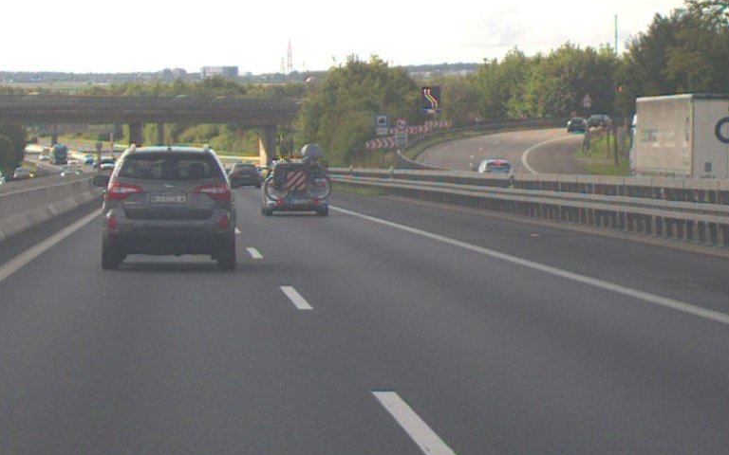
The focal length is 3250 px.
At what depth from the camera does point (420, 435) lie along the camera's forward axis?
17.7m

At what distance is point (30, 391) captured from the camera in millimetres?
20973

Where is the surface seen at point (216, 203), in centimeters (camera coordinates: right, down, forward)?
(-194, -32, 4283)

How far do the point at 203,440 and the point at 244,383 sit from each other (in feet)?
13.9

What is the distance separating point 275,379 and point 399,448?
511 cm

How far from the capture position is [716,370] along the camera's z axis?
922 inches

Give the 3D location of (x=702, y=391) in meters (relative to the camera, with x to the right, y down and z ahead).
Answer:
(2.21, 1.06, 21.29)

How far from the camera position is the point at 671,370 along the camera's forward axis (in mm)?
23430

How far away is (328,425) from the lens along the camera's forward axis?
733 inches

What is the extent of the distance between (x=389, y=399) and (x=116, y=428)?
99.8 inches

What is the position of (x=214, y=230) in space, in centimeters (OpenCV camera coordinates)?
(-197, 4, 4271)

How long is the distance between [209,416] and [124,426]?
0.83 meters

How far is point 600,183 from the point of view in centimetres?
7970

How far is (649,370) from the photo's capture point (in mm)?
23486

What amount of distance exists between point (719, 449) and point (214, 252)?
1040 inches

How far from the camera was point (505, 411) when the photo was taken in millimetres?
19459

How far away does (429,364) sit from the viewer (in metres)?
24.0
